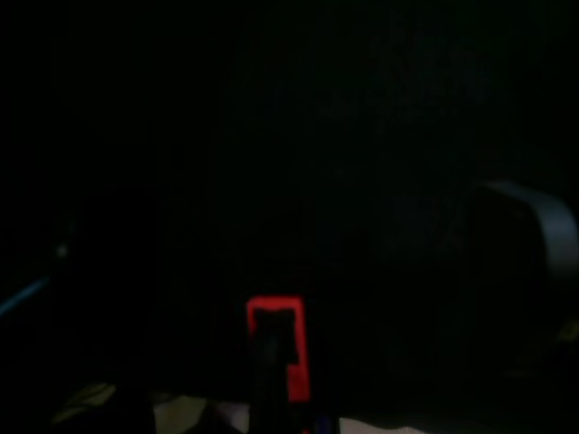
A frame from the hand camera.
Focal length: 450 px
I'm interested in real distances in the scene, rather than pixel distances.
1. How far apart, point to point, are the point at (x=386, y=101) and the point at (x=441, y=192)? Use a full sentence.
Taking depth into account, the point at (x=386, y=101) and the point at (x=441, y=192) are 49 mm apart.
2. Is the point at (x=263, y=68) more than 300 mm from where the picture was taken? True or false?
False.
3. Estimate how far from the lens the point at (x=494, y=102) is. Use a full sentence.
Looking through the camera, the point at (x=494, y=102) is about 192 mm away.
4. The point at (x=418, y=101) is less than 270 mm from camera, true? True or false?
True.
